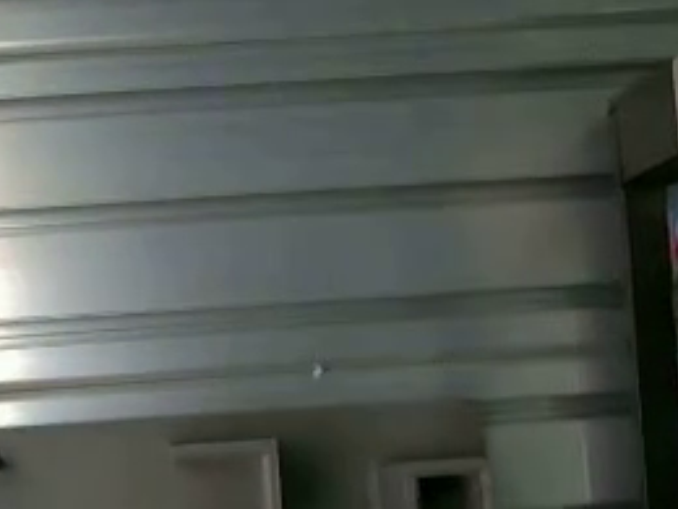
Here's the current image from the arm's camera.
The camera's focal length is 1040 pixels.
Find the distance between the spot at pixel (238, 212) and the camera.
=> 0.373 m
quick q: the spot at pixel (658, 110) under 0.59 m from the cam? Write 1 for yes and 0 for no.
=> 1
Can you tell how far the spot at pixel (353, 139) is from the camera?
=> 0.384 m
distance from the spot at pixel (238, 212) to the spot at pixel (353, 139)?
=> 0.049 m
